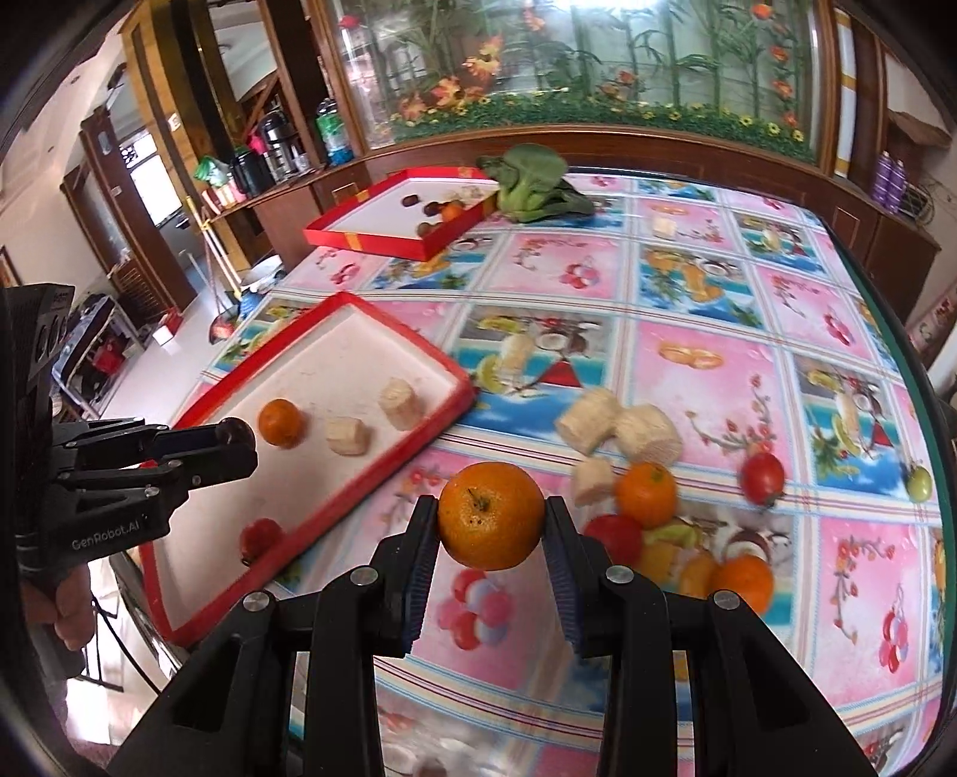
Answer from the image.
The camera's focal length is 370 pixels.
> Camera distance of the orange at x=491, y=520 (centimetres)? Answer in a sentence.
The orange at x=491, y=520 lies at roughly 10.1 cm from the camera.
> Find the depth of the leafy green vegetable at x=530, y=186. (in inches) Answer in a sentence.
The range from the camera to the leafy green vegetable at x=530, y=186 is 15.1 in.
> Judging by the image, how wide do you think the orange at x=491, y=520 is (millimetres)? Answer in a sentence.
The real width of the orange at x=491, y=520 is roughly 32 mm.
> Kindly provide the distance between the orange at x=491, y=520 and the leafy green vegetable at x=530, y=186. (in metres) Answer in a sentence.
The real-world distance between the orange at x=491, y=520 and the leafy green vegetable at x=530, y=186 is approximately 0.418 m.
